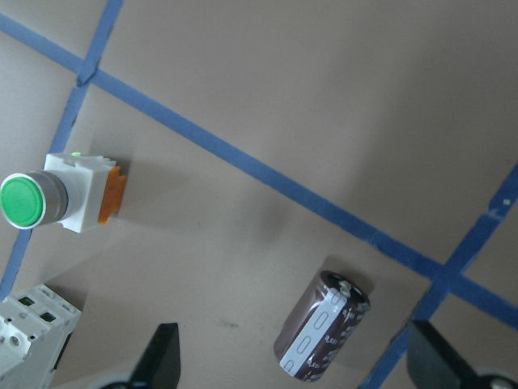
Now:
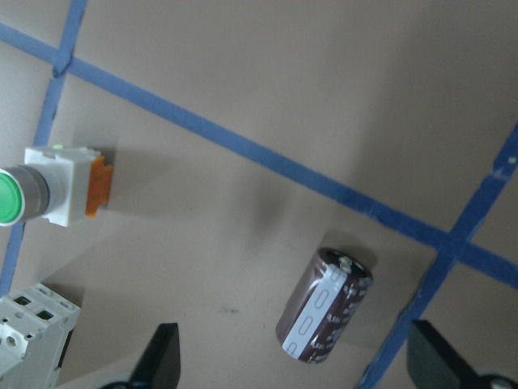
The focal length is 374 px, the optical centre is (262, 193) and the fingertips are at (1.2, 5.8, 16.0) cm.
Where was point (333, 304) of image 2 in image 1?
[332, 326]
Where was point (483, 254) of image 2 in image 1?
[474, 287]
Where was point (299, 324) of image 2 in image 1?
[298, 343]
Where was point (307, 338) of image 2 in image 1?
[305, 357]
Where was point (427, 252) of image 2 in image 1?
[422, 282]
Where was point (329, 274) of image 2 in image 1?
[330, 297]
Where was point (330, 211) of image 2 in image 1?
[332, 236]
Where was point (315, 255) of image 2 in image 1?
[316, 278]
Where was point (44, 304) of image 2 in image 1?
[47, 306]
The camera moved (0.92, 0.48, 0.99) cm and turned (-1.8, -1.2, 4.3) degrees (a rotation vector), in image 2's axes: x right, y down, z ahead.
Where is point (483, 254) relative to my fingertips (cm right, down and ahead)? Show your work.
Match in image 1: (474, 287)
Lens distortion: small
Without the rotation = (474, 287) rotated by (1.8, 1.2, -4.3) degrees = (489, 259)
Shift in x = 489 − 483 = 6 px, too small to triangulate
Estimated depth ≈ 18.4 cm
Right of the camera = (x − centre x) × depth ÷ focal length = (483 − 262) × 18.4 ÷ 374 = 10.9 cm
Down from the camera = (y − centre y) × depth ÷ focal length = (254 − 193) × 18.4 ÷ 374 = 3.0 cm
From the fingertips = (right, down, depth) − fingertips = (10.9, 3.0, 18.4) − (1.2, 5.8, 16.0) = (9.7, -2.8, 2.4) cm
Between the fingers? no
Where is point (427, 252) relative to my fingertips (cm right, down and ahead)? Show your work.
Match in image 1: (422, 282)
Lens distortion: small
Without the rotation = (422, 282) rotated by (1.8, 1.2, -4.3) degrees = (436, 258)
Shift in x = 436 − 427 = 9 px, too small to triangulate
Estimated depth ≈ 19.1 cm
Right of the camera = (x − centre x) × depth ÷ focal length = (427 − 262) × 19.1 ÷ 374 = 8.4 cm
Down from the camera = (y − centre y) × depth ÷ focal length = (252 − 193) × 19.1 ÷ 374 = 3.0 cm
From the fingertips = (right, down, depth) − fingertips = (8.4, 3.0, 19.1) − (1.2, 5.8, 16.0) = (7.2, -2.8, 3.1) cm
Between the fingers? no
